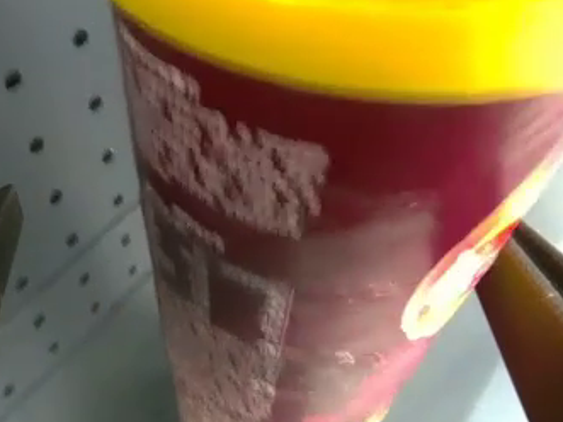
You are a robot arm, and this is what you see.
Q1. Depth reading at pixel (172, 232)?
Options: 8.3 cm | 5.6 cm
A1. 8.3 cm

Q2. Report the point-to-point distance between pixel (196, 410) and pixel (65, 201).
Options: 16.6 cm | 6.1 cm | 10.1 cm | 27.3 cm
A2. 10.1 cm

Q3. Compute the depth of pixel (73, 227) in camera coordinates.
Options: 20.4 cm | 32.6 cm
A3. 20.4 cm

